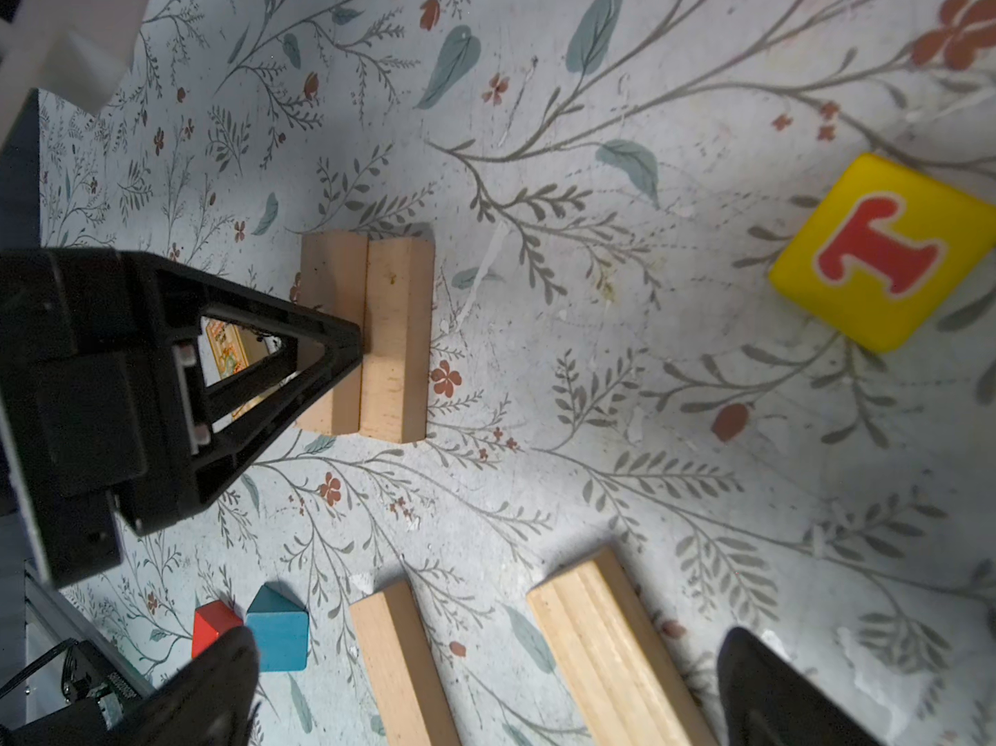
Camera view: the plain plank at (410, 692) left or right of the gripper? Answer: left
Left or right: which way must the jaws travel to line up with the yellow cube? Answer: right
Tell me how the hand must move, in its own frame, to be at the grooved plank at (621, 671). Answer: 1.5in right, then 1.6in down, then 0.9in forward
